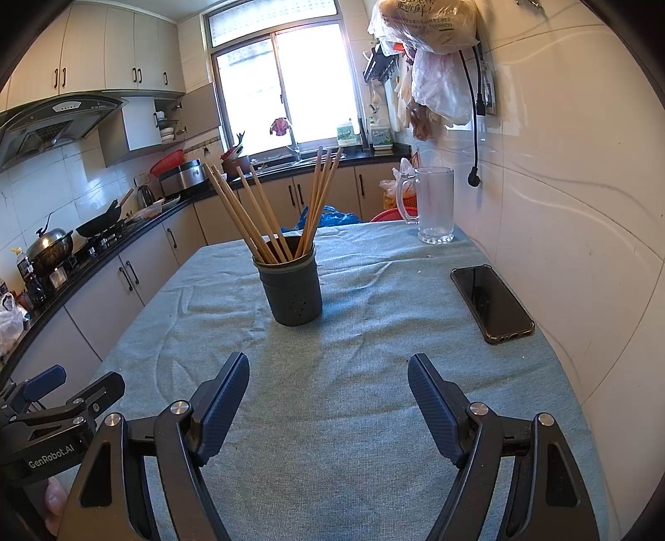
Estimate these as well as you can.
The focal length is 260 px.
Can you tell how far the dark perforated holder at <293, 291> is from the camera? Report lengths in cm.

about 31.9 cm

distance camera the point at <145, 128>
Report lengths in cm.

about 117.5 cm

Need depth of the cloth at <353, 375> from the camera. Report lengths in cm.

about 26.7 cm

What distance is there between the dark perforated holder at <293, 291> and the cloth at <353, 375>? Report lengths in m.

about 0.126 m

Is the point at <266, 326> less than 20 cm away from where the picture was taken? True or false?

false

